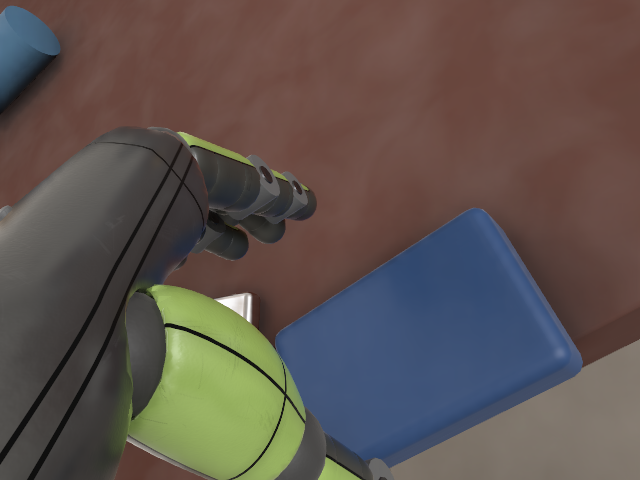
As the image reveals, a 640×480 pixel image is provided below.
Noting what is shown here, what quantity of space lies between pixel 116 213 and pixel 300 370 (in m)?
0.153

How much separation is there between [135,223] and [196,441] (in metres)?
0.041

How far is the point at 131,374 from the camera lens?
0.296 feet

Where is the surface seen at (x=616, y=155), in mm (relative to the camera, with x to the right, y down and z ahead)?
(118, -34, 226)

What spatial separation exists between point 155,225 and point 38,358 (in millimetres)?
40

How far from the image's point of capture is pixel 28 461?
69 millimetres

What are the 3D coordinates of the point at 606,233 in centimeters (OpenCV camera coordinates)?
(11.0, -0.2, 21.9)

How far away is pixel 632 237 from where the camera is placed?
8.39 inches

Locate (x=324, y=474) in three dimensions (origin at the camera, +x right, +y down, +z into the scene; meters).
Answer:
(0.001, 0.052, 0.126)

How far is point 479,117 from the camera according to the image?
0.876ft

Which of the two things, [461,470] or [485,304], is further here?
[461,470]

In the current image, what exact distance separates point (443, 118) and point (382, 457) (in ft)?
0.523

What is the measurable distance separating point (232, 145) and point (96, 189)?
261mm

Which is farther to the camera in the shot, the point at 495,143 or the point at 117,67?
the point at 117,67

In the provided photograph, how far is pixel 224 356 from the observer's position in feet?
0.329

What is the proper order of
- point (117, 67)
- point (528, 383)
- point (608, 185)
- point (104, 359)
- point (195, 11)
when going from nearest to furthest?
point (104, 359) < point (528, 383) < point (608, 185) < point (195, 11) < point (117, 67)

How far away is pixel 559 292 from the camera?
0.221 m

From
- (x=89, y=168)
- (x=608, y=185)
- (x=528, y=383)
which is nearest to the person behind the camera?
(x=89, y=168)

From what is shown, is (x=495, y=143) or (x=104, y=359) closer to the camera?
(x=104, y=359)

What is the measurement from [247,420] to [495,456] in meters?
0.979

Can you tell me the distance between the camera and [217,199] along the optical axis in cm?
16.0

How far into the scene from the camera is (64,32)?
1.855 ft

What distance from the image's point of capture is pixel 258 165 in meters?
0.182
